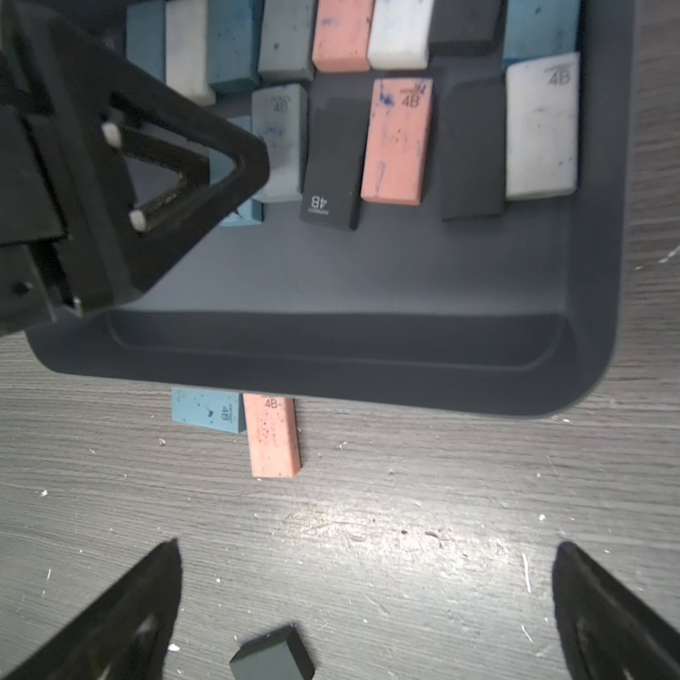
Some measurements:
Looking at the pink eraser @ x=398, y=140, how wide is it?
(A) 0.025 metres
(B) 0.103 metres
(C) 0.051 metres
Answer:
A
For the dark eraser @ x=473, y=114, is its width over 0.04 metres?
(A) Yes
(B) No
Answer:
B
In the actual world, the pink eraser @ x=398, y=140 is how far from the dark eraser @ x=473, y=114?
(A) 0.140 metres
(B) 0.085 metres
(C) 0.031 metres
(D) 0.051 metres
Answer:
C
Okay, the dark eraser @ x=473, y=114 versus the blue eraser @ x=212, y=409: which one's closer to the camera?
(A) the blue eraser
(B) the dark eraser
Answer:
B
